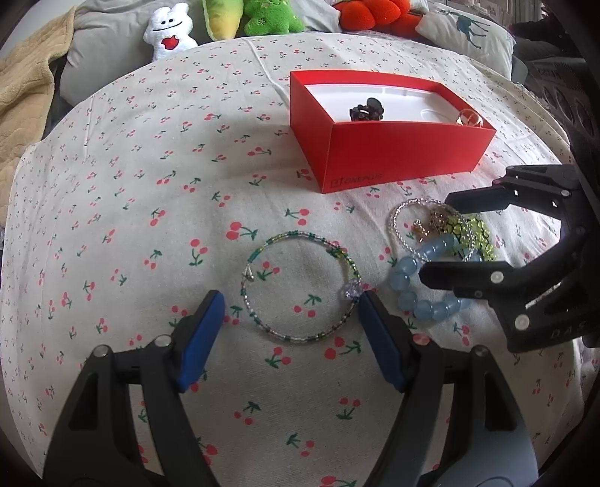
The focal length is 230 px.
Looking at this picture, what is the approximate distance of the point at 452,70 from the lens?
32.5cm

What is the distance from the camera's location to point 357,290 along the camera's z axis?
4.54 inches

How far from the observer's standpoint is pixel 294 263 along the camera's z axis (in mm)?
122

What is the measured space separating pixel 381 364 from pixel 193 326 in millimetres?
75

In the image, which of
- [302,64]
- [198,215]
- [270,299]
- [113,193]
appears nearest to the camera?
[270,299]

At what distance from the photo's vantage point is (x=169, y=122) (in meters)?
0.207

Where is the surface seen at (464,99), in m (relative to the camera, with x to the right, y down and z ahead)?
(0.323, -0.253, 0.278)

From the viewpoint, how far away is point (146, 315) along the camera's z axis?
4.17 inches

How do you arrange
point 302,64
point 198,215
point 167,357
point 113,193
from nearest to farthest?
1. point 167,357
2. point 198,215
3. point 113,193
4. point 302,64

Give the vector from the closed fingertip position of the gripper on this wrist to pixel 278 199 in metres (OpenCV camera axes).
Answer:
(-0.007, -0.058, 0.015)

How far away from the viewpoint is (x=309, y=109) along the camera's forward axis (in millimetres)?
136

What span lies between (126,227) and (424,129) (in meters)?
0.217

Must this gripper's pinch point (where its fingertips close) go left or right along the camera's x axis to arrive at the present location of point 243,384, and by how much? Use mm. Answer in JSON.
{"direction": "left", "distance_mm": 22}

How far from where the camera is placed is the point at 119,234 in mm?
135

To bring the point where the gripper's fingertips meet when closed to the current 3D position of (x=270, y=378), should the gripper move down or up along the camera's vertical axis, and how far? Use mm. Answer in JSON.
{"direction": "down", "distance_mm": 32}

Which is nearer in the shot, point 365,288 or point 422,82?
point 365,288

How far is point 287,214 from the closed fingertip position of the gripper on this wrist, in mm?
48

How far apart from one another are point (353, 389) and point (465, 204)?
145 millimetres

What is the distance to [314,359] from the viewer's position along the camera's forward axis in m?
0.098

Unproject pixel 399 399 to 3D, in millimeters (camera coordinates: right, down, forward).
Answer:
(53, 79, 81)

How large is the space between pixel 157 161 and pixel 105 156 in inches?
3.97

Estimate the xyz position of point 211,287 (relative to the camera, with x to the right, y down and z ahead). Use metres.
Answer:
(-0.041, 0.027, 0.115)

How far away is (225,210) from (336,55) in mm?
328

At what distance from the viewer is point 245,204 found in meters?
0.142

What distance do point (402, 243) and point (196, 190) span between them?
0.142m

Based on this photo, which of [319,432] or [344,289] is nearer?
[319,432]

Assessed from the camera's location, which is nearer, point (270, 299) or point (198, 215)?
point (270, 299)
